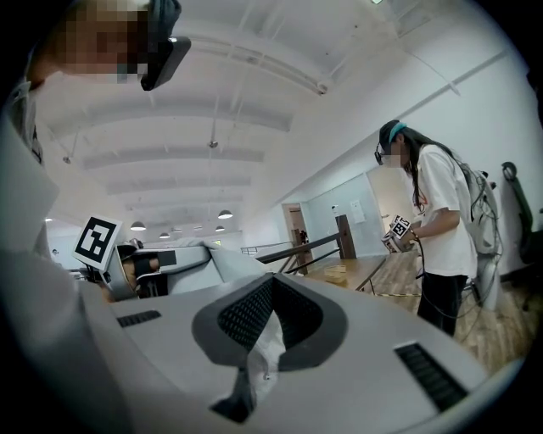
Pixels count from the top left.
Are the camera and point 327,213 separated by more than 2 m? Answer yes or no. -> yes
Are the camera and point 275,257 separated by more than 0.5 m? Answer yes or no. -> yes
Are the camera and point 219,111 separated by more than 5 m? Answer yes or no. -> no
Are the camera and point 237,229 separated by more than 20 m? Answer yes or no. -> no
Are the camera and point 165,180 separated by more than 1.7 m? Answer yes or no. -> yes
